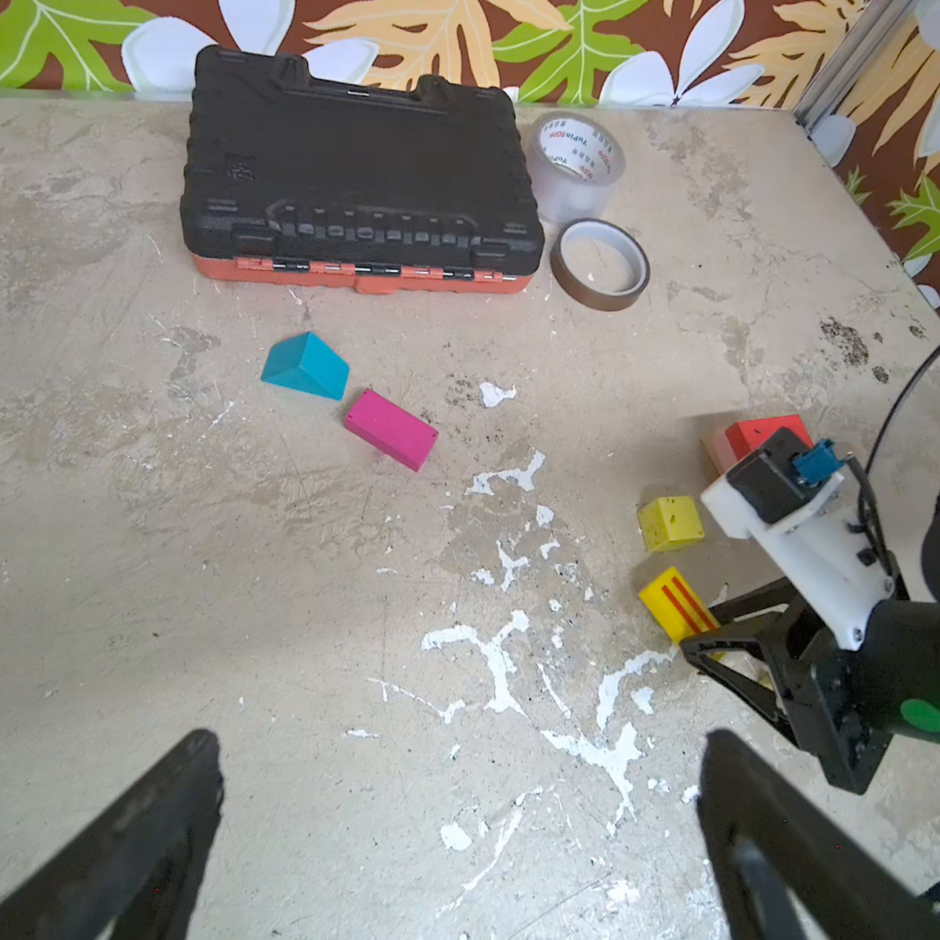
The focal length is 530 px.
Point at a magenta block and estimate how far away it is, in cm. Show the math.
Pixel: (383, 425)
Edges: (354, 406), (429, 452)
Apparent span = √((429 - 354)² + (452 - 406)²) = 88 px
True span ≈ 6.0 cm
Depth = focal length · true span / apparent span = 530 · 6.0 / 88 = 36.1 cm
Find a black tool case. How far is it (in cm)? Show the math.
Pixel: (378, 181)
Edges: (187, 151), (530, 189)
Apparent span = √((530 - 187)² + (189 - 151)²) = 345 px
True span ≈ 25.7 cm
Depth = focal length · true span / apparent span = 530 · 25.7 / 345 = 39.5 cm
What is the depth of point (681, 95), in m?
0.673
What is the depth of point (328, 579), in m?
0.331
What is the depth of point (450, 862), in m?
0.286
